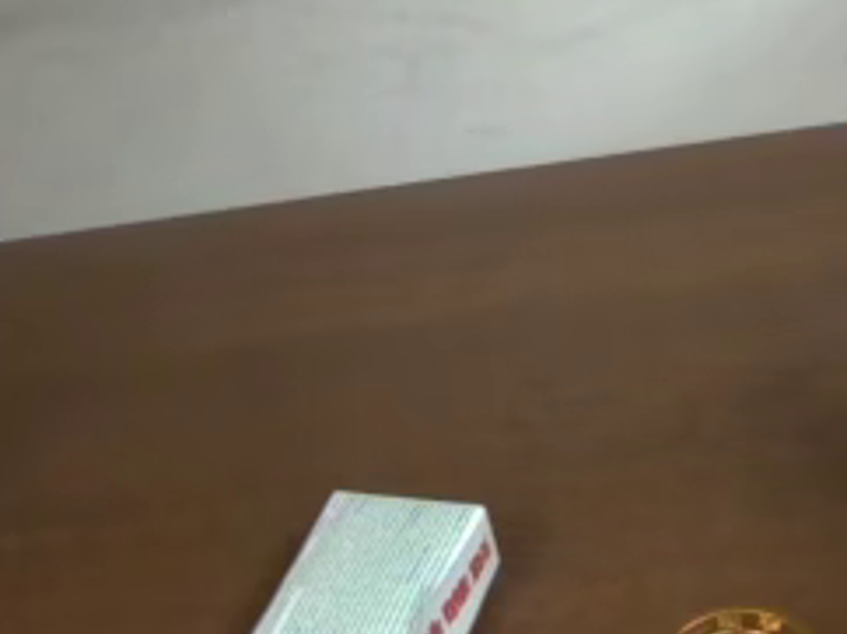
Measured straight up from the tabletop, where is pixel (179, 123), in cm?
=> About 5.3 cm
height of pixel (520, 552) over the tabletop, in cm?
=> About 0.0 cm
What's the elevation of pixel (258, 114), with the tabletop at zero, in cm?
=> About 5.1 cm
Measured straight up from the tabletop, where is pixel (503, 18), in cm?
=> About 8.2 cm
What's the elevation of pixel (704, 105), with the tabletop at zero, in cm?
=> About 1.9 cm
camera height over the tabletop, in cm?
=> About 24.4 cm
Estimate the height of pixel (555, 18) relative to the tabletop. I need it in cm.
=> About 7.8 cm
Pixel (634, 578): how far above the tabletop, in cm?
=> About 0.0 cm
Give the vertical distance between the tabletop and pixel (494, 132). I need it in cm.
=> About 2.1 cm
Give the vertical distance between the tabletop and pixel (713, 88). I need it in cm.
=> About 2.8 cm
